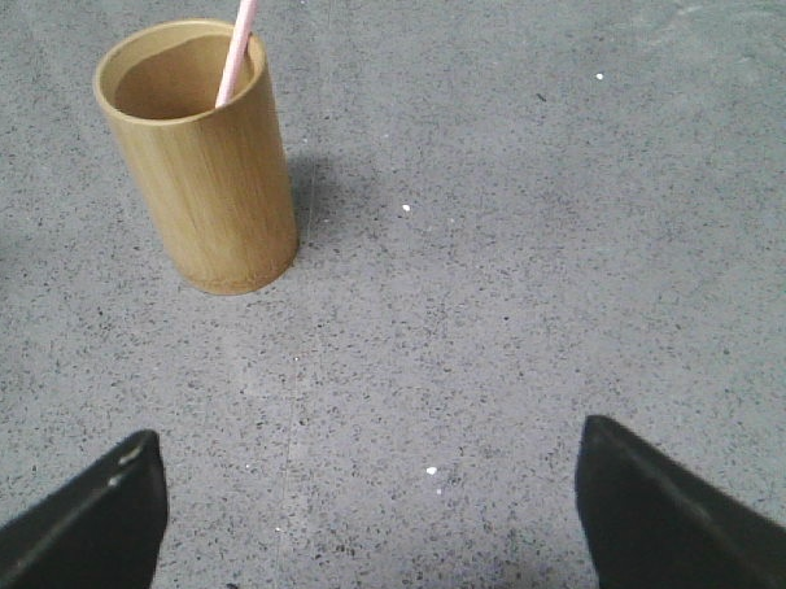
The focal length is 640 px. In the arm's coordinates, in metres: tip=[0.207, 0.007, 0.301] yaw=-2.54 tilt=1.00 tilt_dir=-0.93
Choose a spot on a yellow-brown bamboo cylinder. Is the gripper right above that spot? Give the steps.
Yellow-brown bamboo cylinder: at (202, 164)
Spot straight below the gripper: below the image
Error right in the image ≈ -0.086 m
Error up in the image ≈ 0.184 m
Image right, in the arm's axes = (cos(yaw), sin(yaw)) = (cos(-2.54), sin(-2.54)) = (-0.824, -0.566)
Image up, in the arm's axes = (-sin(yaw), cos(yaw)) = (0.566, -0.824)
Move = error right × image right + error up × image up = -0.086 × (-0.824, -0.566) + 0.184 × (0.566, -0.824) = (0.175, -0.103) m
Target = tip + move = (0.207, 0.007) + (0.175, -0.103) = (0.382, -0.096) m
Length of the move = √(0.175² + (-0.103)²) = 0.203 m
Lined up (within 0.02 m)? 0.203 ≥ 0.02, so no
